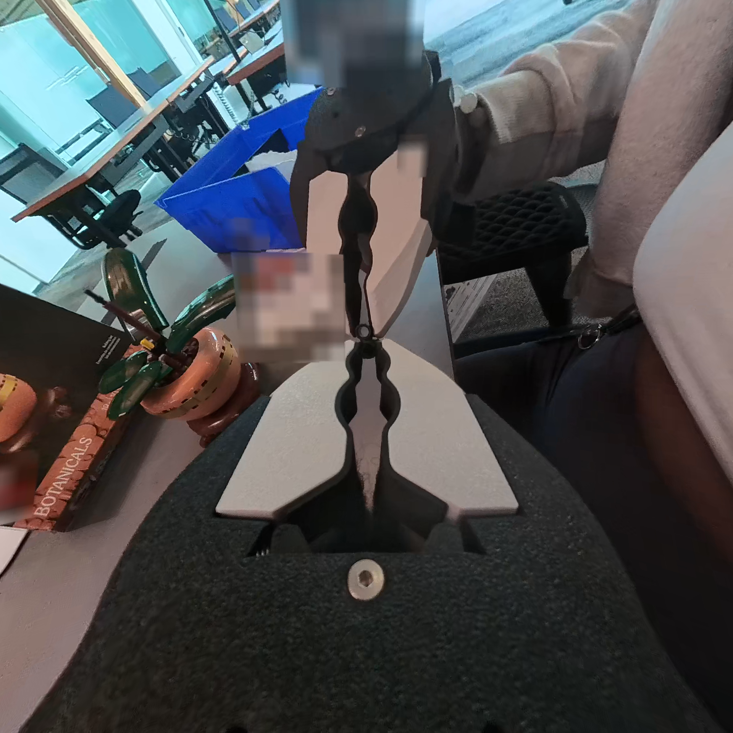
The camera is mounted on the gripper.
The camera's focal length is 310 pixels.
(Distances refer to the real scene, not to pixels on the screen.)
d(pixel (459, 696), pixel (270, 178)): 37.5 cm
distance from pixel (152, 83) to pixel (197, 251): 506.1 cm
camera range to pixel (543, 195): 34.7 cm
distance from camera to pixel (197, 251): 56.5 cm
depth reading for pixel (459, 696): 3.9 cm
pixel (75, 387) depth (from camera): 29.2 cm
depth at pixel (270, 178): 31.2 cm
